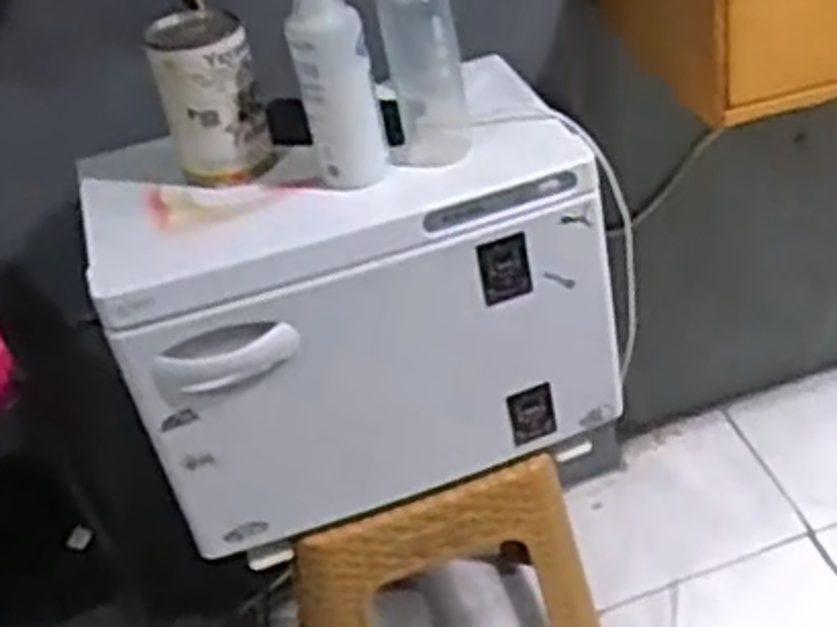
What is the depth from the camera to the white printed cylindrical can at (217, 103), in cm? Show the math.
Opposite edges: (185, 0), (232, 184)
True span across the line of sight ≈ 17.6 cm
Span in pixels = √((232 - 185)² + (184 - 0)²) = 190 px
Focal length ≈ 1160 px
Distance from the camera = focal length · true span / span in pixels = 1160 · 17.6 / 190 = 107.5 cm
